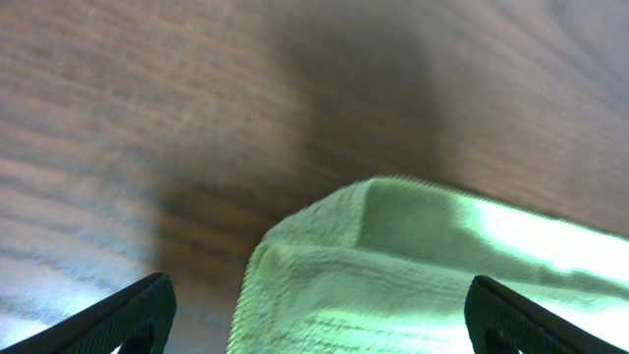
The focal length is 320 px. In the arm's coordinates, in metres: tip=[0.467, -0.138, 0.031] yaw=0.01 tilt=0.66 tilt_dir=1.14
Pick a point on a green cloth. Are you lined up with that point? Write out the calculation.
Green cloth: pixel (364, 268)
Where the gripper would land if it went straight down: (289, 273)
Offset right in the image ≈ 0.032 m
Offset up in the image ≈ 0.001 m
Image right, in the arm's axes = (cos(yaw), sin(yaw)) = (cos(0.01), sin(0.01)) = (1.000, 0.010)
Image up, in the arm's axes = (-sin(yaw), cos(yaw)) = (-0.010, 1.000)
Move = offset right * image right + offset up * image up = 0.032 * (1.000, 0.010) + 0.001 * (-0.010, 1.000) = (0.032, 0.001) m
New position = tip + move = (0.467, -0.138) + (0.032, 0.001) = (0.499, -0.137) m
Length of the move = sqrt(0.032^2 + 0.001^2) = 0.032 m
Lined up (within 0.02 m)? 0.032 >= 0.02, so no
